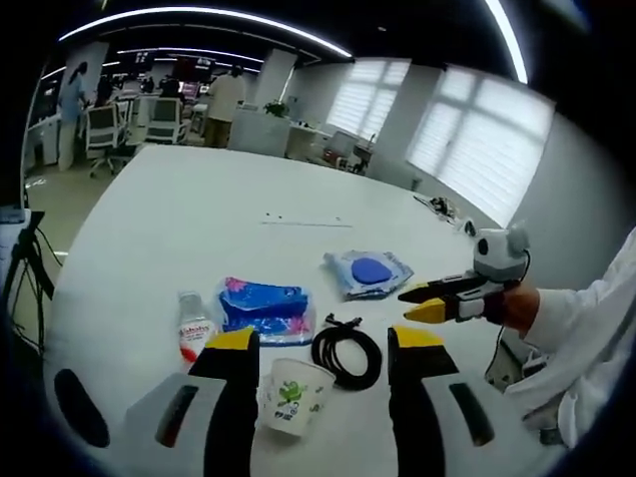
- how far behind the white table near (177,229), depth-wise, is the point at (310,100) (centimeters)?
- ~438.0 cm
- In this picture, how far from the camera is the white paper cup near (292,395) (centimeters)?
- ~16.2 cm
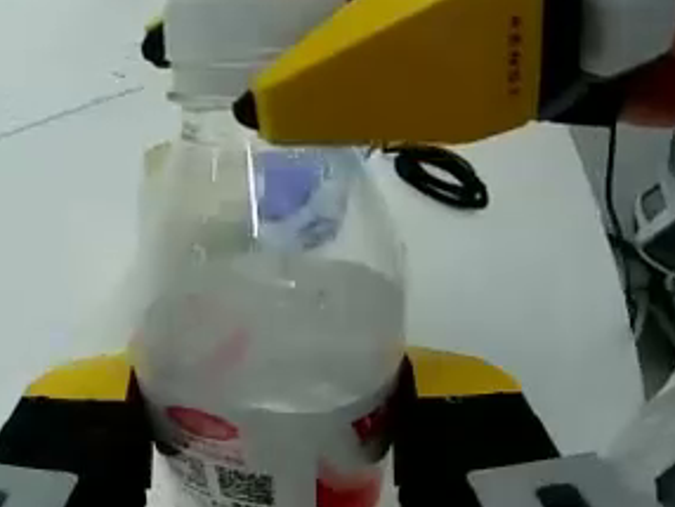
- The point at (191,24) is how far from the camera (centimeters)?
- ~7.2 cm
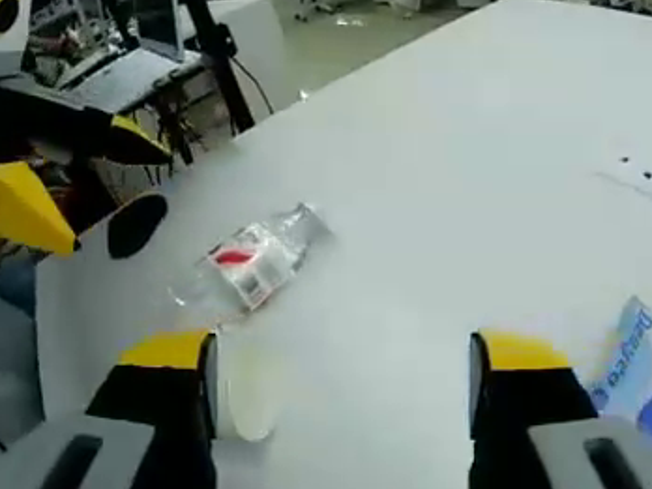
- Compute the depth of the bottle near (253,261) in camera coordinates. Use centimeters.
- ~30.7 cm
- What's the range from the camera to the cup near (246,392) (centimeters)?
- ~28.1 cm
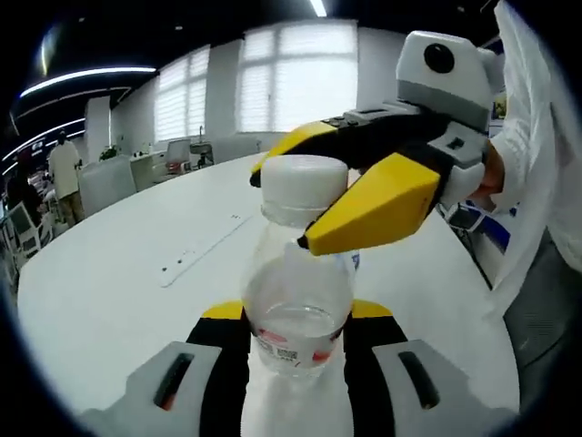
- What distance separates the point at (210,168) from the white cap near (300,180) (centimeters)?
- ~109.8 cm
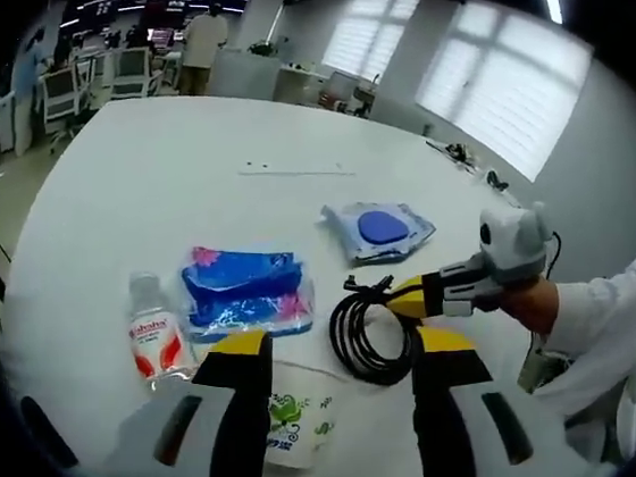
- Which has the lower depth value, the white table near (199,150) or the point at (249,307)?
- The point at (249,307)
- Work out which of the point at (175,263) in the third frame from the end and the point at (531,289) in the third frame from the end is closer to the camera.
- The point at (531,289) in the third frame from the end
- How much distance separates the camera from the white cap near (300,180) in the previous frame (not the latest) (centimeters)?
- ~5.9 cm
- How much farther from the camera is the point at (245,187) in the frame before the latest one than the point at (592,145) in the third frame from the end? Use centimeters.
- 33.8 cm
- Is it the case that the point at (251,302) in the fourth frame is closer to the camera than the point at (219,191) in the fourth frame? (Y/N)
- Y
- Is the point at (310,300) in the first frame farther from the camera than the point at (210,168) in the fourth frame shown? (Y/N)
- N
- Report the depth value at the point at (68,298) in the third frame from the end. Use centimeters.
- ~40.4 cm
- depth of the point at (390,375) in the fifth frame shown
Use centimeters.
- ~21.9 cm
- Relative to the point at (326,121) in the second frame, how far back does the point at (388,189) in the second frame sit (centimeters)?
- ~42.6 cm
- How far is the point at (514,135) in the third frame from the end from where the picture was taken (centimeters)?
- ~40.2 cm
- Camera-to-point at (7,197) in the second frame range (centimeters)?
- ~28.8 cm
